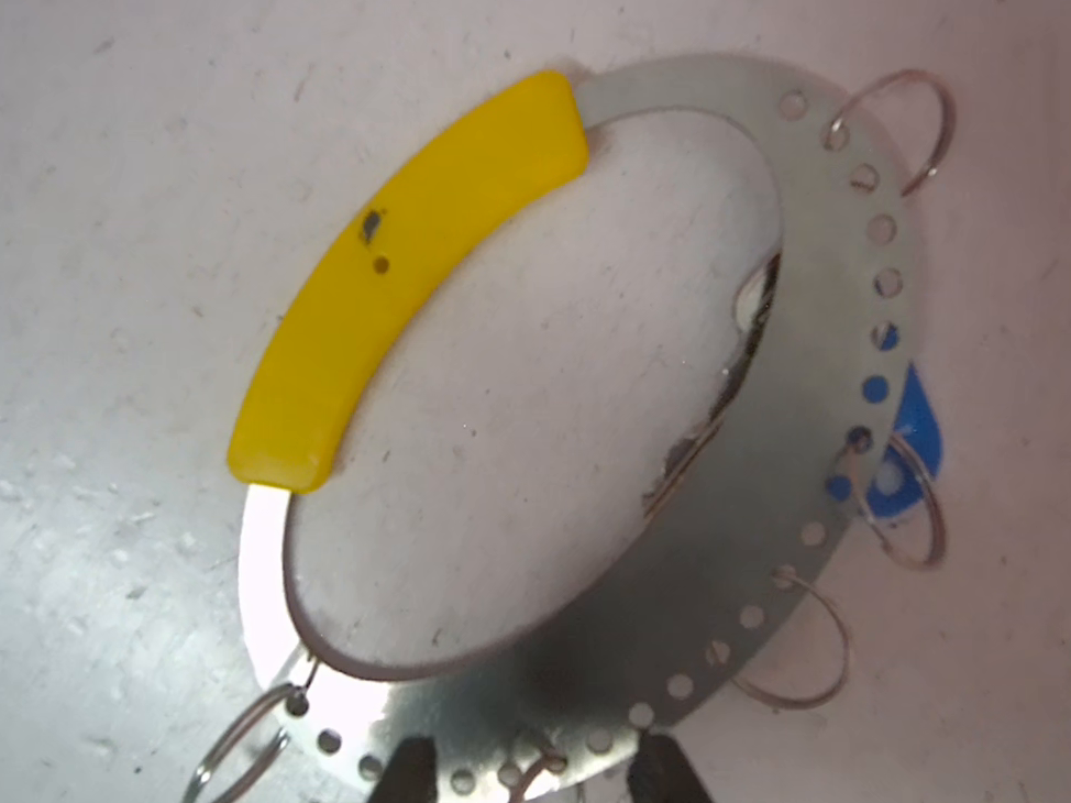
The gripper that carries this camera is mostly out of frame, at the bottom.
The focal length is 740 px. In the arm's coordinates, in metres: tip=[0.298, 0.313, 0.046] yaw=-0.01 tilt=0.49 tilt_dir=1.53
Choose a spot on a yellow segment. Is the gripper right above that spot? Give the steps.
Yellow segment: at (416, 259)
Where the gripper would land: (513, 671)
Gap right in the image ≈ -0.018 m
Gap up in the image ≈ 0.067 m
Image right, in the arm's axes = (cos(yaw), sin(yaw)) = (cos(-0.01), sin(-0.01)) = (1.000, -0.010)
Image up, in the arm's axes = (-sin(yaw), cos(yaw)) = (0.010, 1.000)
Move = gap right · image right + gap up · image up = -0.018 · (1.000, -0.010) + 0.067 · (0.010, 1.000) = (-0.017, 0.067) m
Goal = tip + move = (0.298, 0.313) + (-0.017, 0.067) = (0.281, 0.380) m
Length of the move = √((-0.017)² + 0.067²) = 0.069 m
Lined up (within 0.02 m)? 0.069 ≥ 0.02, so no
